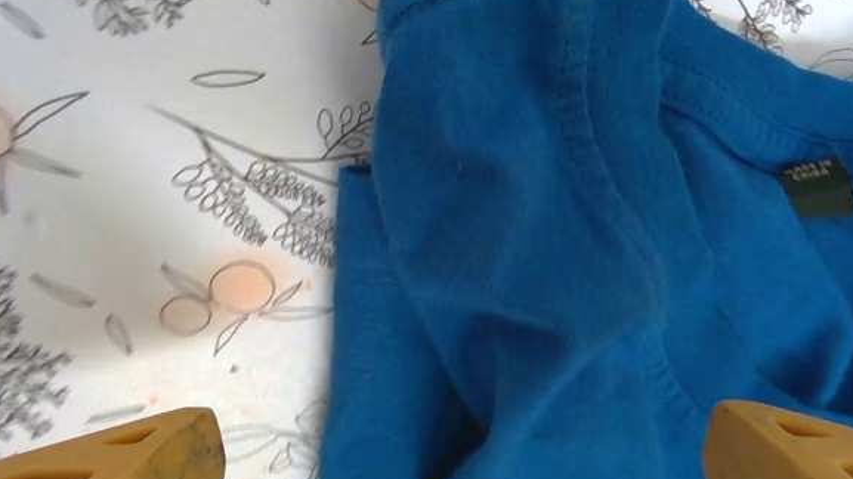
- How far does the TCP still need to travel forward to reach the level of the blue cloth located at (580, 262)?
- That'd be 0.015 meters.
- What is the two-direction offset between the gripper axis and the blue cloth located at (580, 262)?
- Go 0.019 meters to the right and 0.023 meters up.
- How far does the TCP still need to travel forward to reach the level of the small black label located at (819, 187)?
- That'd be 0.058 meters.
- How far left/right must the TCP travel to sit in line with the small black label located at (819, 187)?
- That's 0.085 meters to the right.
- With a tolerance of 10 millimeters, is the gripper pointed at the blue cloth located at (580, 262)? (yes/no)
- No.
